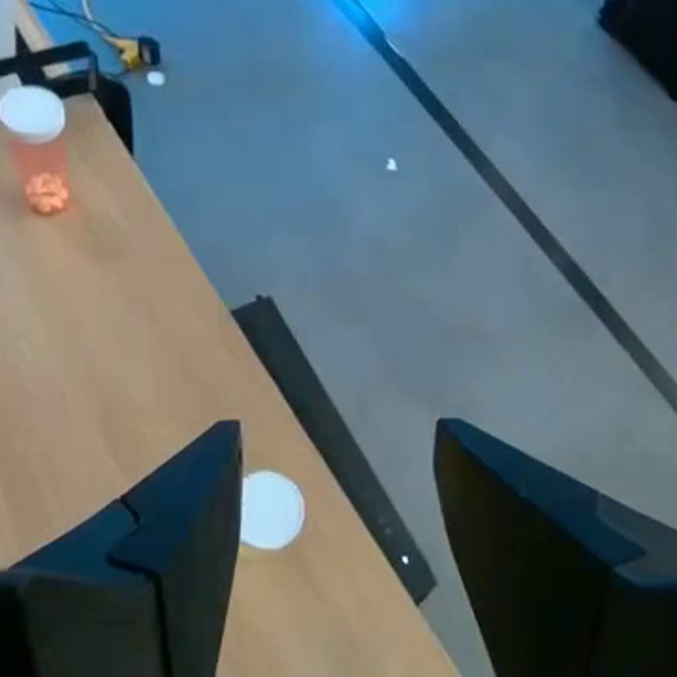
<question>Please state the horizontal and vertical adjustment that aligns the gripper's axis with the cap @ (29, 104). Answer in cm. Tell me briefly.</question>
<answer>It's 12.2 cm to the left and 5.9 cm up.</answer>
